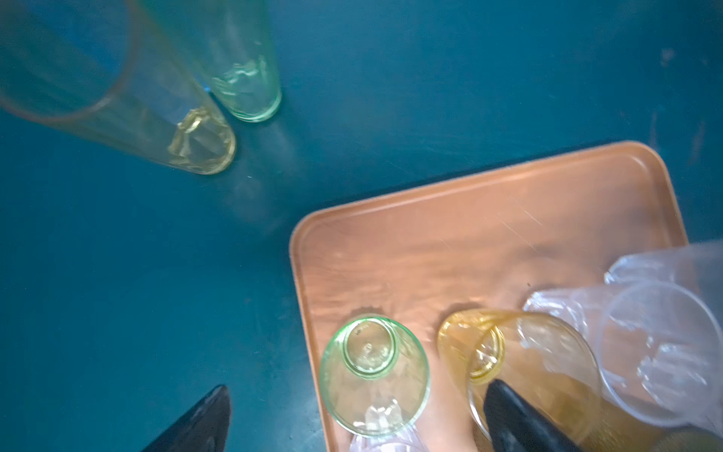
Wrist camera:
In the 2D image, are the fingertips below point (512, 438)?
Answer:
no
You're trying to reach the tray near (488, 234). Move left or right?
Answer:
right
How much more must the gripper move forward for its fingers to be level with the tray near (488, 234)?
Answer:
0.171 meters
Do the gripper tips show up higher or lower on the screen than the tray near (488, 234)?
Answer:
lower
